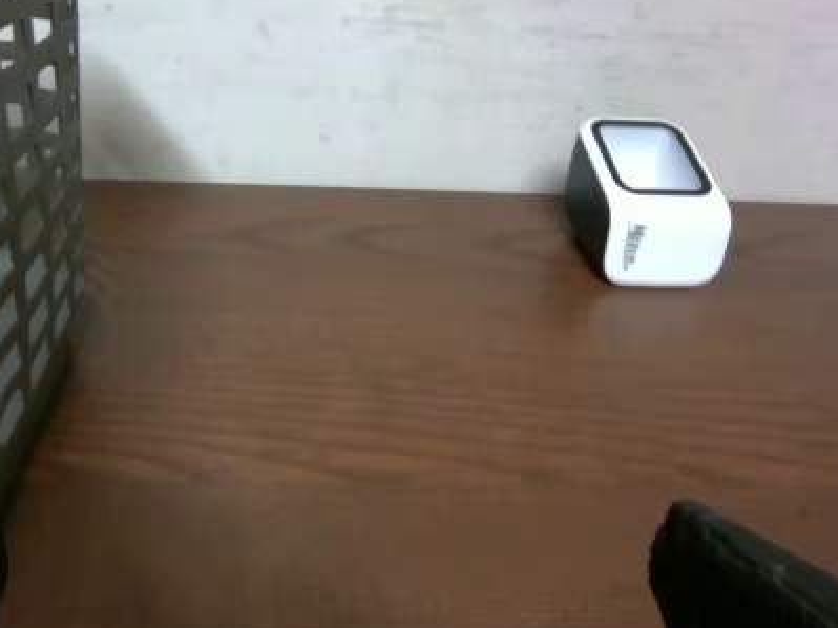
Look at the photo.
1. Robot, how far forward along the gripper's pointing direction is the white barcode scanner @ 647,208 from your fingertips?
37.6 centimeters ahead.
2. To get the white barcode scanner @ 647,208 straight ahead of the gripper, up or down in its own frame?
Move the gripper down.
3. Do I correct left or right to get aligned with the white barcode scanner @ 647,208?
right
